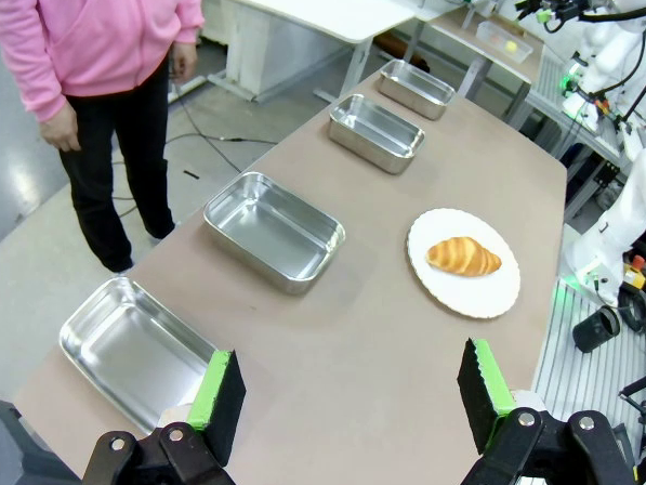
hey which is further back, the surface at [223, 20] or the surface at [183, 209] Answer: surface at [223, 20]
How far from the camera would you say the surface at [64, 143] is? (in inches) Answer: 29.0
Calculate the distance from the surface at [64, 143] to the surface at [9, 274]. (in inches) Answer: 38.2
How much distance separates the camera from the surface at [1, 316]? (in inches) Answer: 45.9
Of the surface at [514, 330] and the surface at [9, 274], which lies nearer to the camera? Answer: surface at [514, 330]
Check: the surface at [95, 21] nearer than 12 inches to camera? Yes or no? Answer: no
